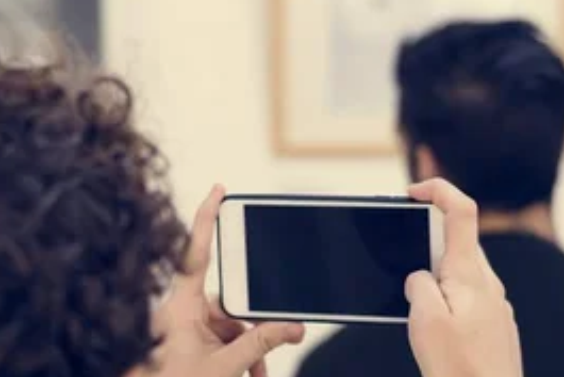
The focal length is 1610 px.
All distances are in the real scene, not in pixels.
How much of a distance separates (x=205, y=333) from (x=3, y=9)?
45.5 inches

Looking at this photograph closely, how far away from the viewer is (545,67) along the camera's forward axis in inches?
57.8

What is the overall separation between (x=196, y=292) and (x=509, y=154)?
17.9 inches

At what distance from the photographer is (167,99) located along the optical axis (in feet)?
7.24

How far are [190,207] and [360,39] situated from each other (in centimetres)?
34

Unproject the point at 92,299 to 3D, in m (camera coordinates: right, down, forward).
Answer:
(-0.09, 0.05, 0.77)

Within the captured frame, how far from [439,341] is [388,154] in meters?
1.34

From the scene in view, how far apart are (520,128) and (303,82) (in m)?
0.82

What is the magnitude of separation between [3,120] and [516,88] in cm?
77

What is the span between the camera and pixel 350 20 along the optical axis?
2263mm

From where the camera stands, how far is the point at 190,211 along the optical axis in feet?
7.29

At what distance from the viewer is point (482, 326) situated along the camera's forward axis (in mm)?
941

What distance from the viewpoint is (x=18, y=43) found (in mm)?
2108

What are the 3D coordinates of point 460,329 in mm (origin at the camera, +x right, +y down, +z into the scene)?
(104, 82, 940)

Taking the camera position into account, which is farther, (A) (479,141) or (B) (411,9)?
(B) (411,9)

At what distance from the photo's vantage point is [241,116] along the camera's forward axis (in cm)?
223

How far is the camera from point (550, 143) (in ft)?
4.77

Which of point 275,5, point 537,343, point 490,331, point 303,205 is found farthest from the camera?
point 275,5

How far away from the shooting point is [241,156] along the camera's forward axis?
2.23 meters

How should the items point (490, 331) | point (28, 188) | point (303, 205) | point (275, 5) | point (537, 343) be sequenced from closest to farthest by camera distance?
point (28, 188) → point (490, 331) → point (303, 205) → point (537, 343) → point (275, 5)

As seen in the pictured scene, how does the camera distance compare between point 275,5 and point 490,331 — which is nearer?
point 490,331

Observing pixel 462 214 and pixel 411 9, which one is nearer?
pixel 462 214

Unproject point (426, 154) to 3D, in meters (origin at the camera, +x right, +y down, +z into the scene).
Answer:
(0.13, -0.03, 1.48)
